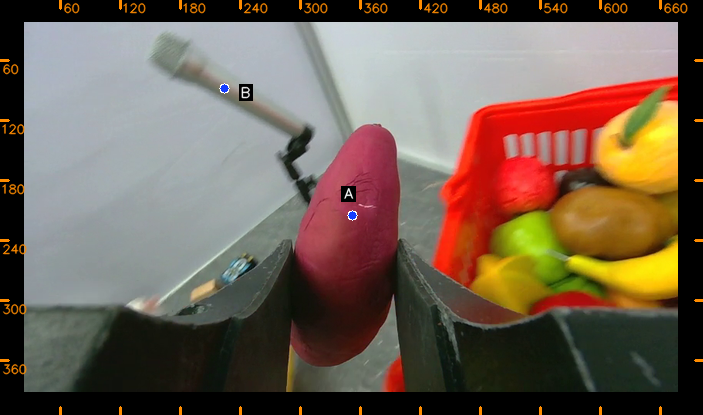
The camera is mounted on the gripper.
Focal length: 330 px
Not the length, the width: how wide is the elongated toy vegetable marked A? 3.8 centimeters.
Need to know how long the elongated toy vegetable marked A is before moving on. 9.5 centimeters.
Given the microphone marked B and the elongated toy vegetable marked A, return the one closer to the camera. The elongated toy vegetable.
